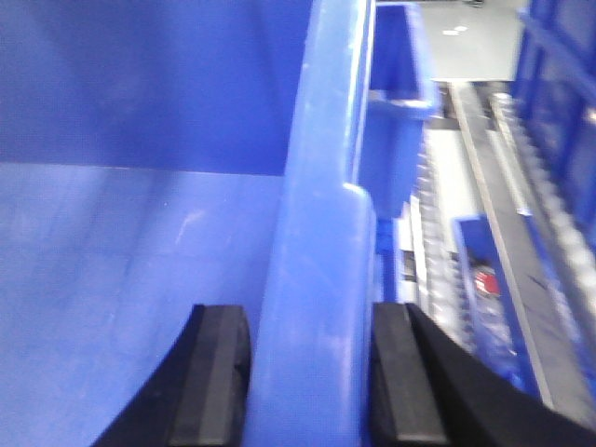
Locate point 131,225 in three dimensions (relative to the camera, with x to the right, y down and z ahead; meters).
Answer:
(-0.108, 0.012, 0.302)

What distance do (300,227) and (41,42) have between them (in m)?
0.216

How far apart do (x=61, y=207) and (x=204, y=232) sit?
0.102 m

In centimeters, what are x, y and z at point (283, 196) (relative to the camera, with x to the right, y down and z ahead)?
(-0.4, -0.3, 11.7)

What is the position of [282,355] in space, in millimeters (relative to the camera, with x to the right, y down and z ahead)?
(-3, 29, 92)

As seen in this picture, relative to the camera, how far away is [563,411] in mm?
397

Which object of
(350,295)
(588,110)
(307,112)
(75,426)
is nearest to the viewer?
(350,295)

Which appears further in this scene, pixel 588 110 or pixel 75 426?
pixel 588 110

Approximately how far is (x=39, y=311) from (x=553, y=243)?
570 millimetres

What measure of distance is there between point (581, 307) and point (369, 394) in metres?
0.496

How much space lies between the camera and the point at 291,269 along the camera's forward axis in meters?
0.102

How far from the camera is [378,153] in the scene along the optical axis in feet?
1.153

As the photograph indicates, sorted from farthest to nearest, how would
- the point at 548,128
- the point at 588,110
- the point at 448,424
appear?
the point at 548,128 > the point at 588,110 > the point at 448,424

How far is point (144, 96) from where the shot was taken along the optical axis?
0.874 ft

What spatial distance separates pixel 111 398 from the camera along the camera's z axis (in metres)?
0.244

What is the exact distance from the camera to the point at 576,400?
1.333ft

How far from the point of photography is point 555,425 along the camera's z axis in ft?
0.213

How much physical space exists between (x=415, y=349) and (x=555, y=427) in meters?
0.033

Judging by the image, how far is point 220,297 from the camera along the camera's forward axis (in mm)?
279

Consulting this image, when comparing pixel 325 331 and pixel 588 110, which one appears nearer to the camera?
pixel 325 331

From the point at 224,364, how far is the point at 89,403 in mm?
195

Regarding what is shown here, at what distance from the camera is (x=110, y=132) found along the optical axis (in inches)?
11.78

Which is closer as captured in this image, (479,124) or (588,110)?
(588,110)
